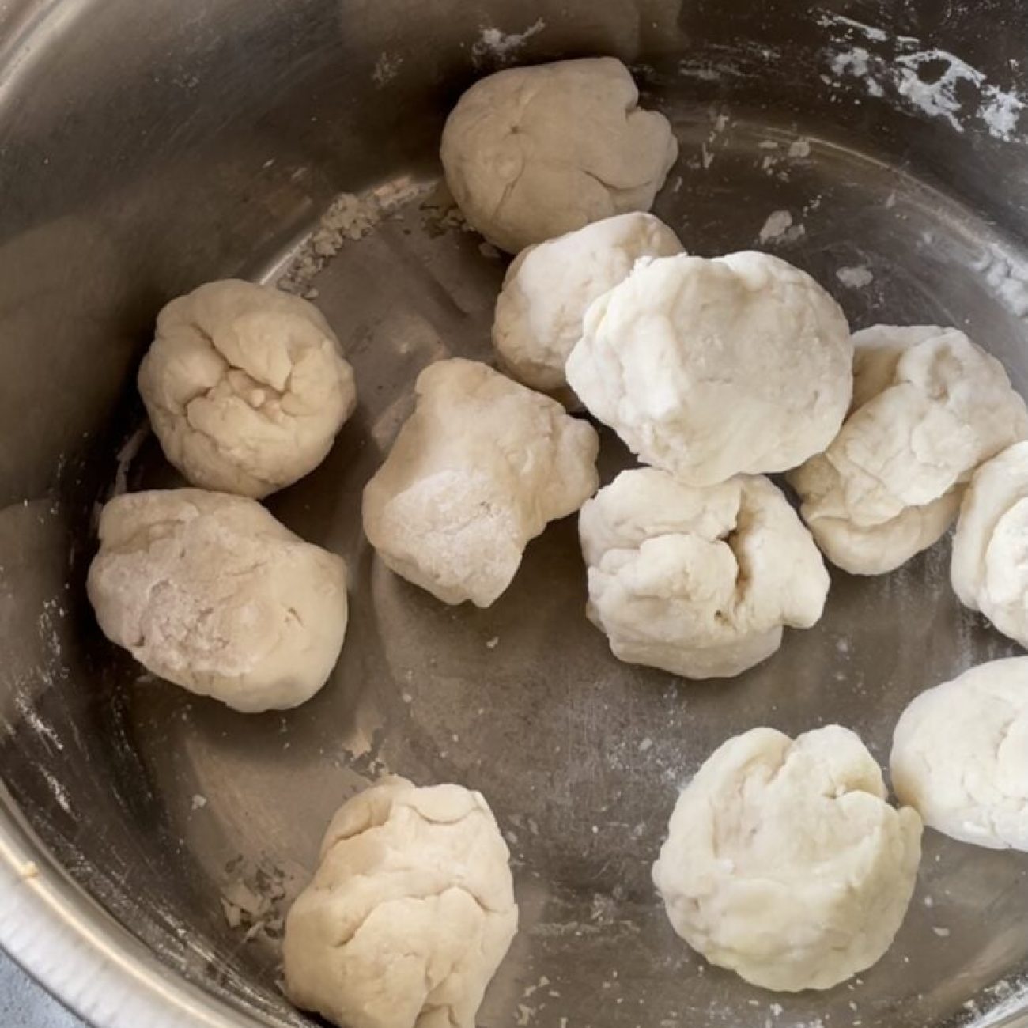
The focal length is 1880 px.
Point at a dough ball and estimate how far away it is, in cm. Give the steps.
Position in the image: (716, 365)
Edges: (568, 357), (850, 373)
Size in the image = sqrt((850 - 568)^2 + (373 - 357)^2) = 282 px
True size ≈ 5.6 cm
Distance from the camera = focal length * true size / size in the image = 1880 * 5.6 / 282 = 37.3 cm
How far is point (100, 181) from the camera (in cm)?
39.4
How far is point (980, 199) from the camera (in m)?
0.452
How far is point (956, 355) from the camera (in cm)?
39.4
